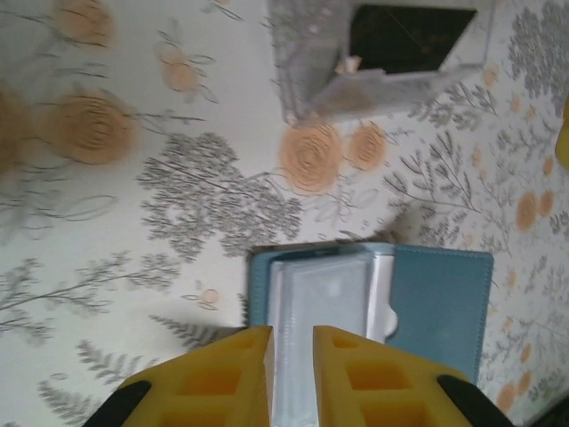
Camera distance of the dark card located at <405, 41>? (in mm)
around 167 mm
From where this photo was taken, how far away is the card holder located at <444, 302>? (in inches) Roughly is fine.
around 8 in
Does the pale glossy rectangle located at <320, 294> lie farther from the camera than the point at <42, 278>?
yep
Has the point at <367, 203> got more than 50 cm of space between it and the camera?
nope
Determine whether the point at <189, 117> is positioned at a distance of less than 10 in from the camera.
yep
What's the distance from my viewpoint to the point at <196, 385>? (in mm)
around 71 mm
